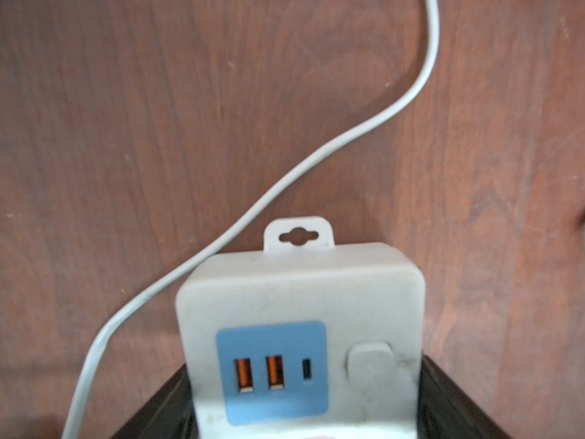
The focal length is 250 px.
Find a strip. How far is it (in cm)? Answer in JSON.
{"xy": [302, 288], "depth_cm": 7.3}
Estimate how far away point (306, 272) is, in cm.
7.6
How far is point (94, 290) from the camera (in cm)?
9.7
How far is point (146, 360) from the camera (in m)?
0.10
